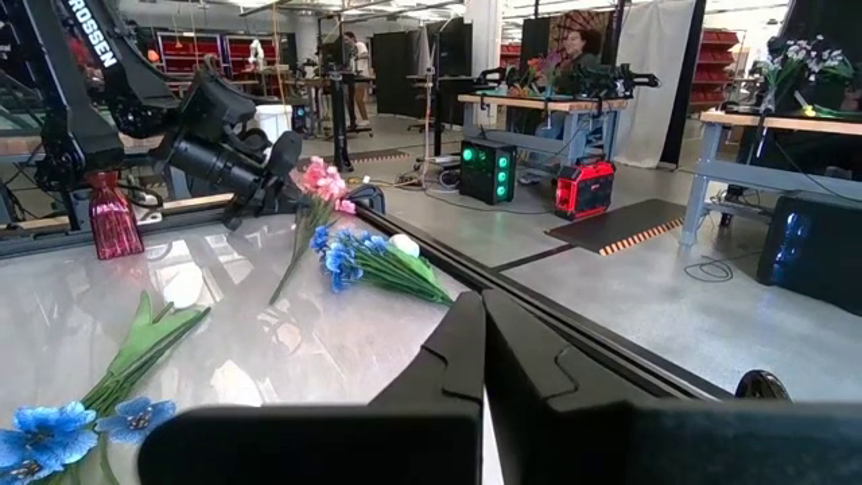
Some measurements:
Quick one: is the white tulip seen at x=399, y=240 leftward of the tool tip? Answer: Yes.
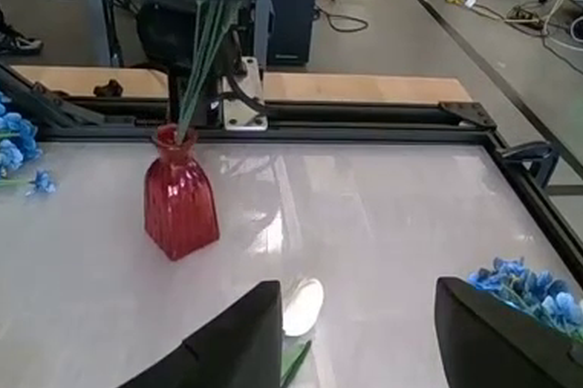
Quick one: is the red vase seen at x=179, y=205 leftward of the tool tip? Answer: Yes.
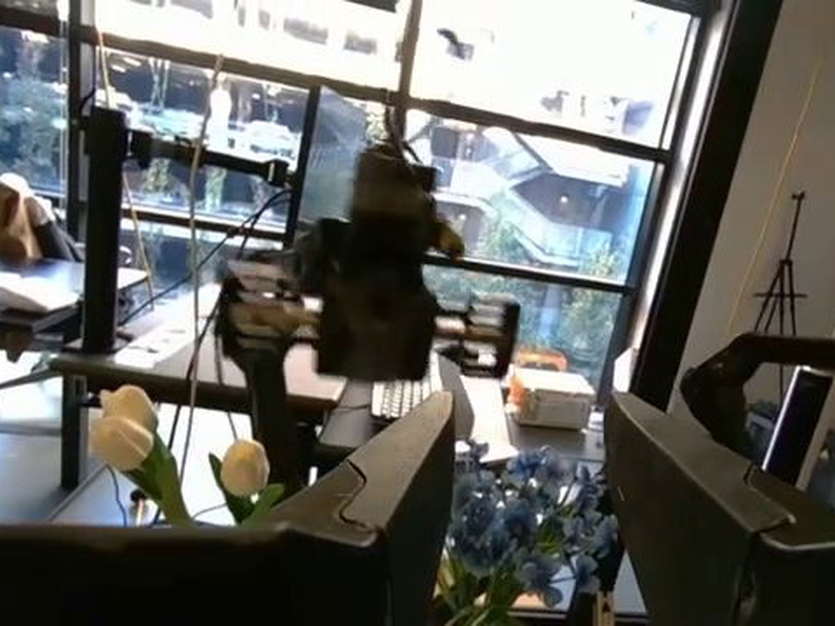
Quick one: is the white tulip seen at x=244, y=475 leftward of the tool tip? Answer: Yes.
